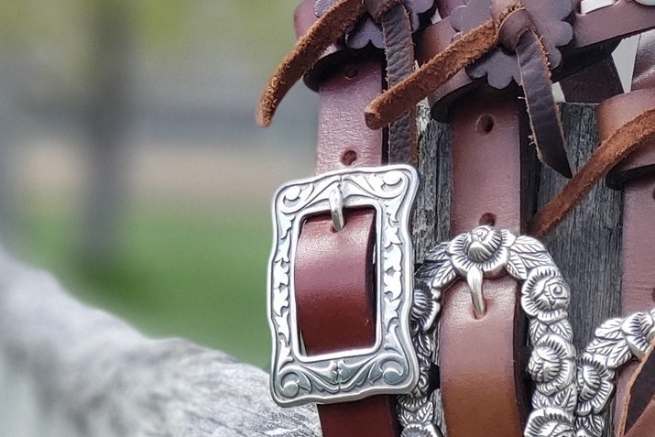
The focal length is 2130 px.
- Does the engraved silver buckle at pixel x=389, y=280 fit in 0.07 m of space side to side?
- yep
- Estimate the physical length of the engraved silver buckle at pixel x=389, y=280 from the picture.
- 0.057 m
